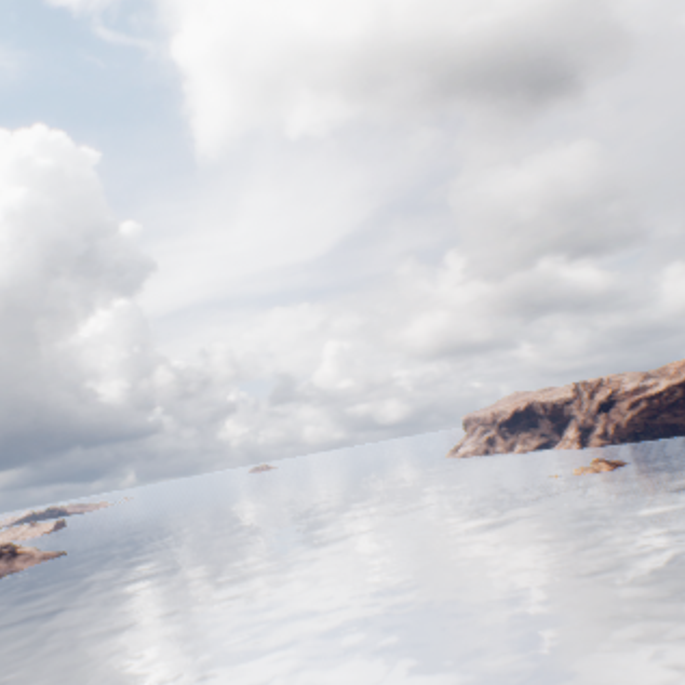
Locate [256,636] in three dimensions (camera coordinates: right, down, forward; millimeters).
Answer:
(-7651, 24546, 56193)

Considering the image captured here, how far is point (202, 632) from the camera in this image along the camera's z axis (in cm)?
5991

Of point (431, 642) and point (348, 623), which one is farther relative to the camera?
point (348, 623)

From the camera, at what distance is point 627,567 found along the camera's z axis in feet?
202

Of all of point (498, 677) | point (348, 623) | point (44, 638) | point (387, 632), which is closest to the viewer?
point (498, 677)

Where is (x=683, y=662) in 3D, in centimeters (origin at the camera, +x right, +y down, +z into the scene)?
(1720, 1715, 4051)

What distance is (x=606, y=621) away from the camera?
4874cm

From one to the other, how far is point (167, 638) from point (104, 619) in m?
15.6

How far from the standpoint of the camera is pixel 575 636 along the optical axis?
153ft

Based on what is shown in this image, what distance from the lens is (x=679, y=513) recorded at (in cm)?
8049

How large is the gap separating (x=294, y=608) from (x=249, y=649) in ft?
36.6

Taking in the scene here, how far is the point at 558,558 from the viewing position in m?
68.1

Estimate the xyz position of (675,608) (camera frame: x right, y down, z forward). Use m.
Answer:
(20.53, 17.53, 49.55)

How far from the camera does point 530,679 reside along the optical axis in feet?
133

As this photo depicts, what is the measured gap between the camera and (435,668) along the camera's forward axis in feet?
144

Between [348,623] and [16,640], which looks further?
[16,640]

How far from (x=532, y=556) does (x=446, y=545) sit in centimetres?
1375

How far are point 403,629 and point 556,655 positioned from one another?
1249 cm

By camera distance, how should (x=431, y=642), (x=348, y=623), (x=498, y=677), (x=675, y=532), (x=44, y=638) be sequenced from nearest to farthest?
(x=498, y=677), (x=431, y=642), (x=348, y=623), (x=44, y=638), (x=675, y=532)

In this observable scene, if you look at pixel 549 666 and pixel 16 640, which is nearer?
pixel 549 666

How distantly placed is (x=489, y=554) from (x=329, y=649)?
28.4 m

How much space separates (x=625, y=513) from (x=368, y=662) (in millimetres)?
48451

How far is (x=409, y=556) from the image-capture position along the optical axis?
7936 centimetres
